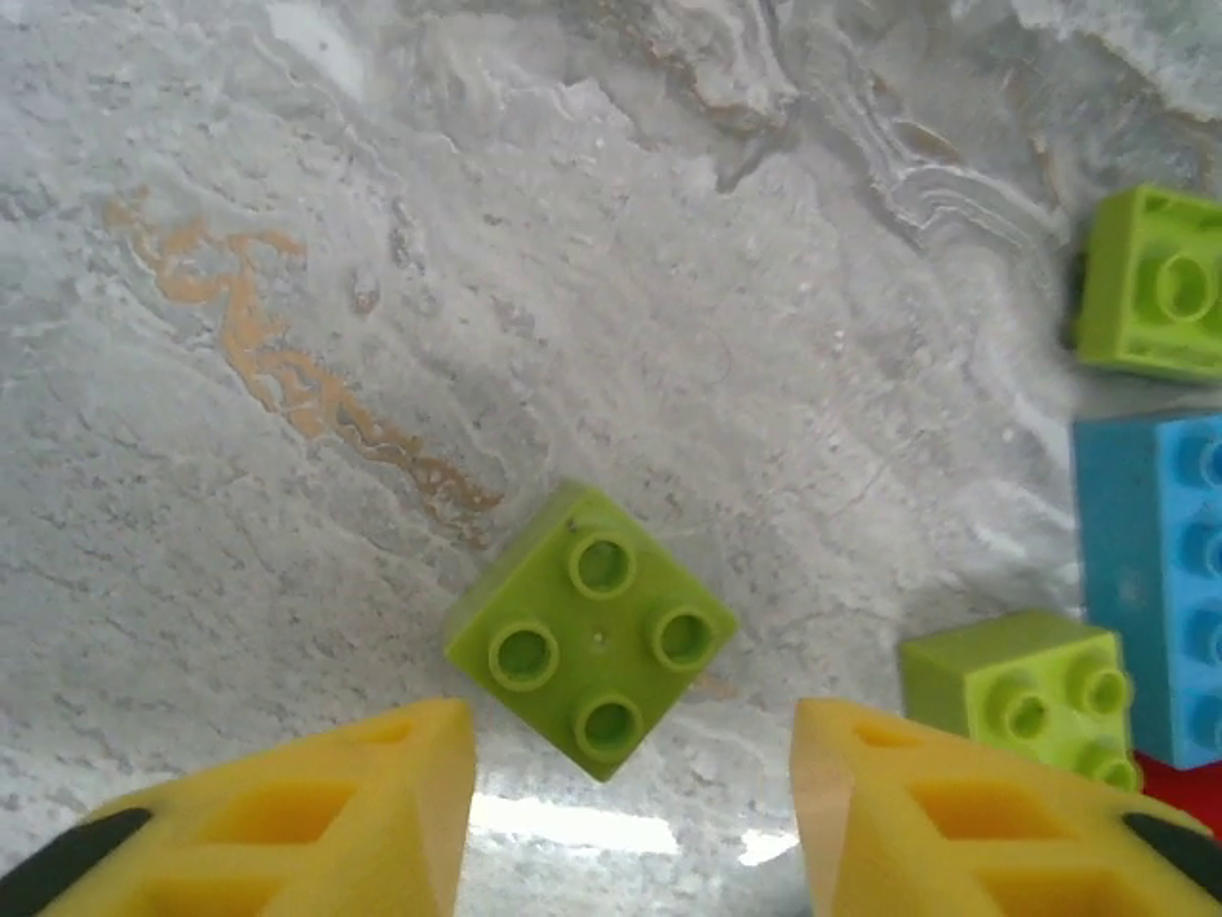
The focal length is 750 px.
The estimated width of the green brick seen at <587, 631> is 3.4 centimetres.
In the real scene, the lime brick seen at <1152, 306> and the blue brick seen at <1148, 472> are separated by 3.2 centimetres, point to point.
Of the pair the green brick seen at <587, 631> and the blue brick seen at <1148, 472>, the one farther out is the blue brick.
